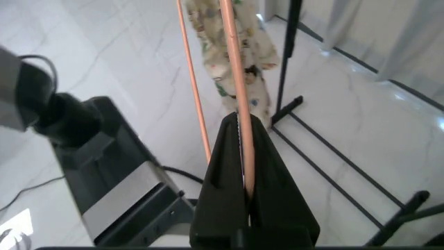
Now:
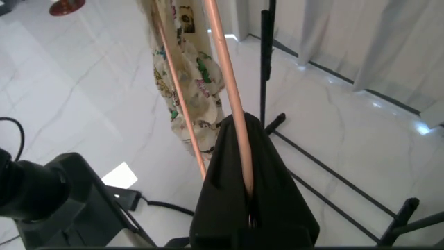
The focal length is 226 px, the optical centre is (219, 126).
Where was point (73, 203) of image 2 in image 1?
[103, 136]
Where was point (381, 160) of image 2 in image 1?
[396, 152]
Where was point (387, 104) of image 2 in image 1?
[410, 97]
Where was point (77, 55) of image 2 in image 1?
[103, 24]
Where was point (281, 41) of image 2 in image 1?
[307, 24]
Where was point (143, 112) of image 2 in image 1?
[163, 84]
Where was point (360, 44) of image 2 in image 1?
[390, 31]
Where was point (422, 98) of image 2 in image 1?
out of view
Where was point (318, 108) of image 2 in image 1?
[337, 95]
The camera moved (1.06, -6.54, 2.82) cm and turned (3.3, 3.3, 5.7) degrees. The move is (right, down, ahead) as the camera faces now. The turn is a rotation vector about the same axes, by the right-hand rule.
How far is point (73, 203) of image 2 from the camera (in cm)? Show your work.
Match in image 1: (103, 136)
Lens distortion: small
Without the rotation = (103, 136) rotated by (-3.3, -3.3, -5.7) degrees = (88, 162)
Parallax in y = 162 - 203 = -41 px
Pixels from centre = 162 - 126 = 36 px
Depth = (focal length * move down - pixels from centre * move ahead) / parallax = (226 * (-6.54) - 36 * 2.82) / (-41) = (-1478.04 - 101.52) / (-41) = -1579.56 / (-41) = 38.5 cm
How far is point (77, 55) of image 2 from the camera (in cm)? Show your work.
Match in image 1: (103, 24)
Lens distortion: small
Without the rotation = (103, 24) rotated by (-3.3, -3.3, -5.7) degrees = (80, 49)
Parallax in y = 49 - 55 = -6 px, too small to triangulate
Depth by eye ~ 196.2 cm
